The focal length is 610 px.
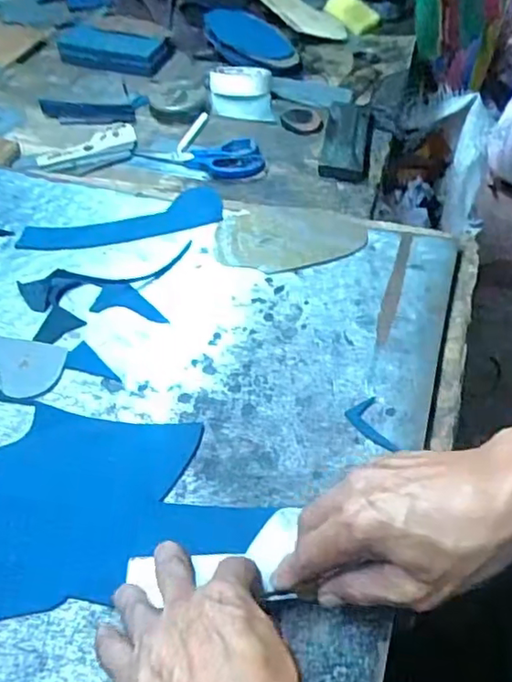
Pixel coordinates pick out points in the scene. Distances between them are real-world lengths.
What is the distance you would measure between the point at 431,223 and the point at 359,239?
2.158 ft

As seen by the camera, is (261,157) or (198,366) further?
(261,157)

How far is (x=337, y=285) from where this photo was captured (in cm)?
54.8

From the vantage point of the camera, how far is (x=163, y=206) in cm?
63.8

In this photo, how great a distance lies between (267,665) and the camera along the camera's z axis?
0.265m

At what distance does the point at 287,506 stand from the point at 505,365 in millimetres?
1492

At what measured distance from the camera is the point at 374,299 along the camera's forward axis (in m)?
0.536

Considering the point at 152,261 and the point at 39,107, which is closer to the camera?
the point at 152,261

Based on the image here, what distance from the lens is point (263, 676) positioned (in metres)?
0.259

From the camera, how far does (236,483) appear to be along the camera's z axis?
43.1 cm

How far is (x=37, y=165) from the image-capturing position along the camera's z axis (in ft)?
2.402

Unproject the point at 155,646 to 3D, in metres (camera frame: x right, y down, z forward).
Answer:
(-0.049, 0.150, 0.295)

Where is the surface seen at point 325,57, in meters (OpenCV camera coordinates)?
(0.109, -0.449, 0.966)

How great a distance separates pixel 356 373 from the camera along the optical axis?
48.6cm

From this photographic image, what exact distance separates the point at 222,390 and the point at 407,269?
0.208m

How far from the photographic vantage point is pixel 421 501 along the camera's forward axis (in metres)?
0.301

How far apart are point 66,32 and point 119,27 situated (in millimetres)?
84

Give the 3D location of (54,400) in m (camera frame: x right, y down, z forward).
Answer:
(-0.159, 0.047, 0.479)

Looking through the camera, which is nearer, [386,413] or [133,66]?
[386,413]

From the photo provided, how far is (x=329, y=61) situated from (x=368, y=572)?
2.796 ft

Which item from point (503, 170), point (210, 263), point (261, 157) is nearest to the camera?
point (210, 263)

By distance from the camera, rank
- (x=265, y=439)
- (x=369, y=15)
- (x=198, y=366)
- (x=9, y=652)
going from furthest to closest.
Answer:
(x=369, y=15)
(x=198, y=366)
(x=265, y=439)
(x=9, y=652)

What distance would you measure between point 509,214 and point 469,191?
1.123m
